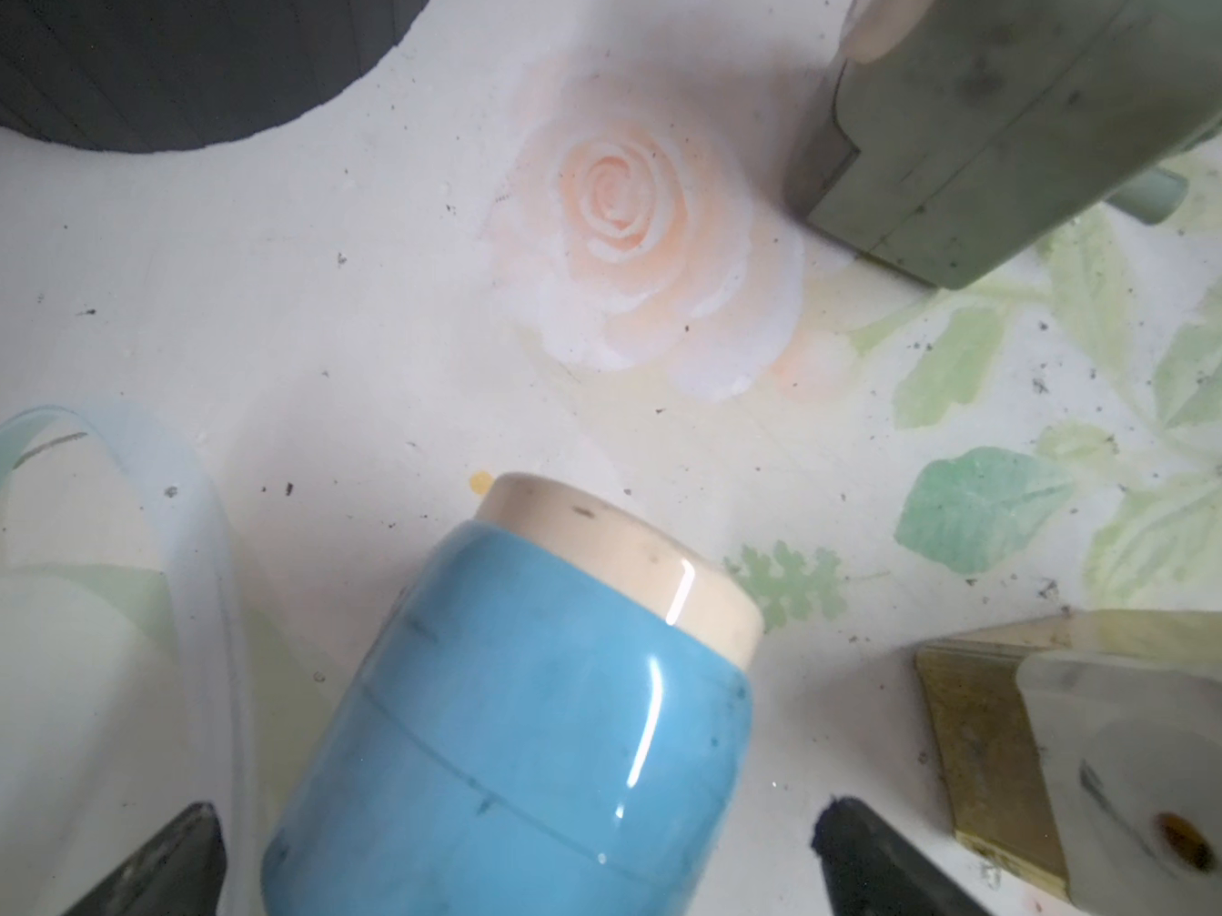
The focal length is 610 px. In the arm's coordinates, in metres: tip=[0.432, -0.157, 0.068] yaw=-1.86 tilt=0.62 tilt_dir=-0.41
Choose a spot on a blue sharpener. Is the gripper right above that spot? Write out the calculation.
Blue sharpener: pixel (508, 770)
Spot straight below the gripper: (532, 841)
Gap right in the picture ≈ -0.005 m
Gap up in the picture ≈ 0.016 m
Picture right, in the arm's axes = (cos(yaw), sin(yaw)) = (cos(-1.86), sin(-1.86)) = (-0.285, -0.958)
Picture up, in the arm's axes = (-sin(yaw), cos(yaw)) = (0.958, -0.285)
Move = gap right × picture right + gap up × picture up = -0.005 × (-0.285, -0.958) + 0.016 × (0.958, -0.285) = (0.017, 0.000) m
New position = tip + move = (0.432, -0.157) + (0.017, 0.000) = (0.449, -0.157) m
Length of the move = √(0.017² + 0.000²) = 0.017 m
Lined up (within 0.02 m)? 0.017 < 0.02, so yes
